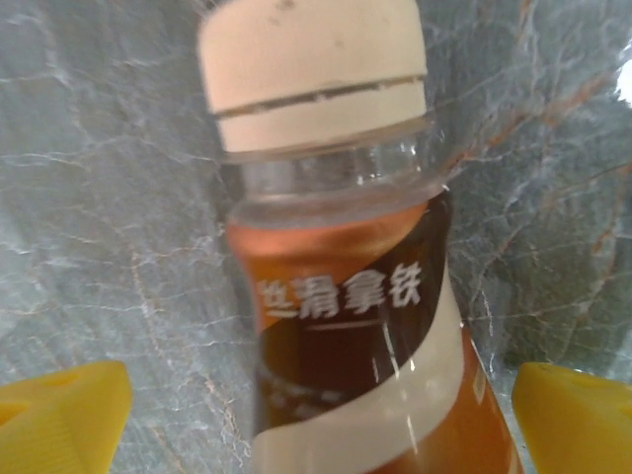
In the end effector frame, the vertical misalignment between the approach axis and the cream-capped brown-and-orange bottle @ (346, 326) is 0.032 metres up.
